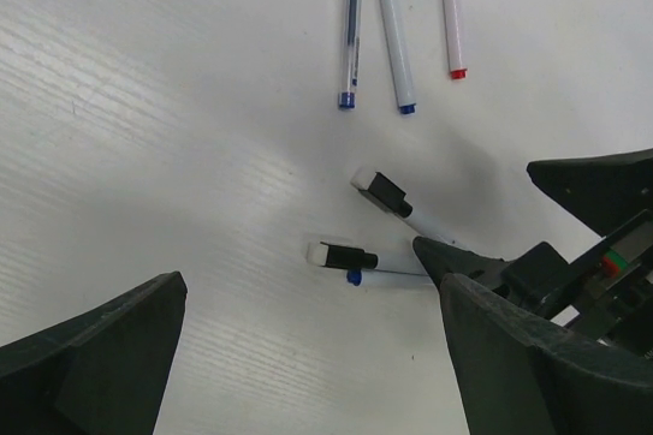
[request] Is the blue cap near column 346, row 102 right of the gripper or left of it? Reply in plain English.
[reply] I'm going with right.
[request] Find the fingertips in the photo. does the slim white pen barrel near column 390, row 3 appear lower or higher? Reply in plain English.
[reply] The slim white pen barrel near column 390, row 3 is higher in the photo.
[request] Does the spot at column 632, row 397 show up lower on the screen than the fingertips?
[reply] Yes.
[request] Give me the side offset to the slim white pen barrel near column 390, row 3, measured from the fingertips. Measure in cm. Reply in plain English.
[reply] Best guess: 3.9 cm to the right.
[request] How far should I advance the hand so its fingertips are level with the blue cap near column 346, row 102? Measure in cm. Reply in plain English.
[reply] Close to 13.0 cm.
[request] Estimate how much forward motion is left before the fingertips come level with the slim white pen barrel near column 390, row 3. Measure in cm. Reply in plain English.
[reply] Still 17.6 cm.
